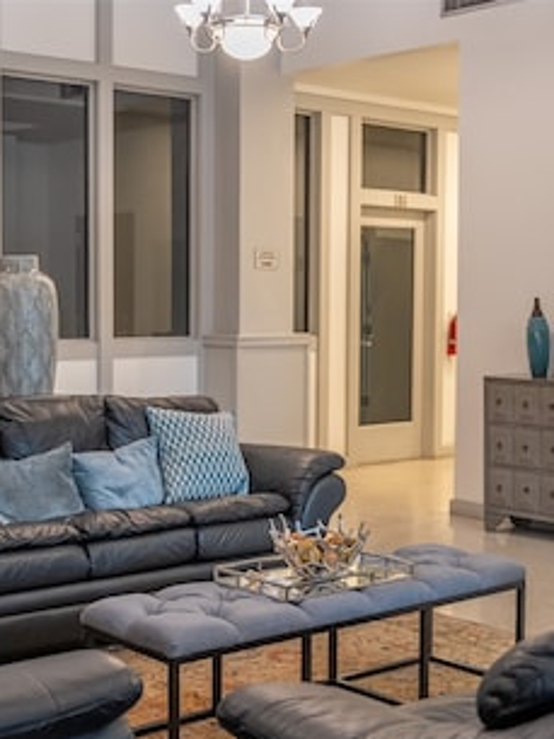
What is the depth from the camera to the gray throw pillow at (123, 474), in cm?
568.4
